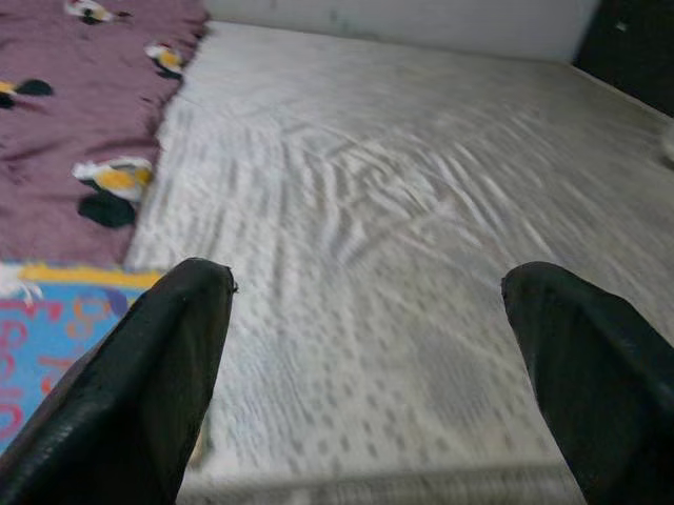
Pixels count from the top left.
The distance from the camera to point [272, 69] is 97.5 centimeters.
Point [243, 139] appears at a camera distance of 67.9 centimeters.
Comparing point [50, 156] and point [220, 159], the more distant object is point [220, 159].
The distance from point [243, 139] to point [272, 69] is 37.7 centimeters.
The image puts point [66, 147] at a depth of 53.4 centimeters.
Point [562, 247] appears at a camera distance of 55.6 centimeters.
